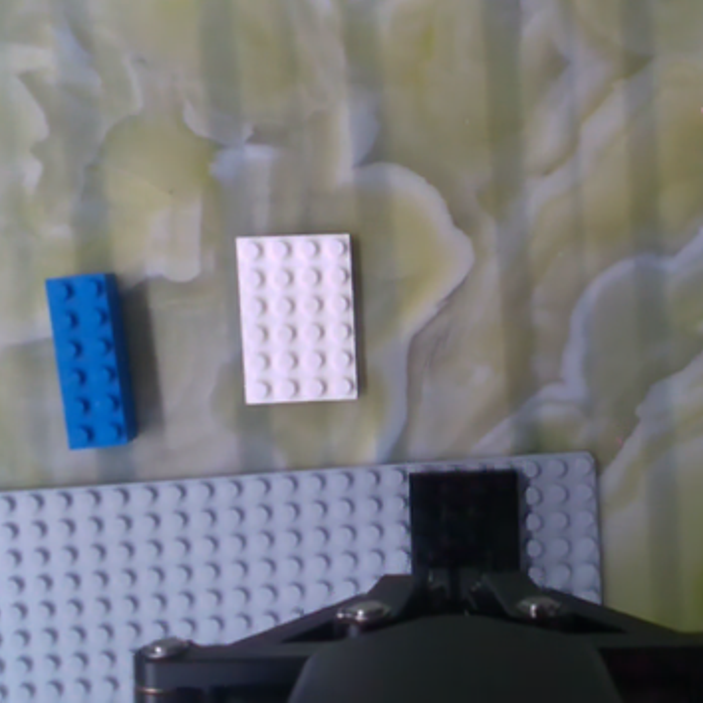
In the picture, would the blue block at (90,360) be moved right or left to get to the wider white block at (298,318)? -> right
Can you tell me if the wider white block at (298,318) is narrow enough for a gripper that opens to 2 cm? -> Nope
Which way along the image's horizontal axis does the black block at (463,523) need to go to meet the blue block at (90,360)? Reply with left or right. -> left
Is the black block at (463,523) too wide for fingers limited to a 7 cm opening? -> Nope
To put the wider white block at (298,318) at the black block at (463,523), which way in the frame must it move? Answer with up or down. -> down
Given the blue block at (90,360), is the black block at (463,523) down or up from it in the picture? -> down
